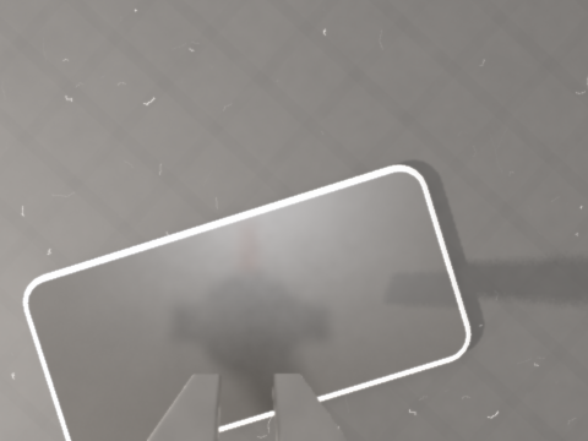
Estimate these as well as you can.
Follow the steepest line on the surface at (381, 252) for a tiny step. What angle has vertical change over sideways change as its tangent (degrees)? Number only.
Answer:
0
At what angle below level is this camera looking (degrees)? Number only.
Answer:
85
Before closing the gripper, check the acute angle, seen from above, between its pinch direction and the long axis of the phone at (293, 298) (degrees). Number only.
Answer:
17
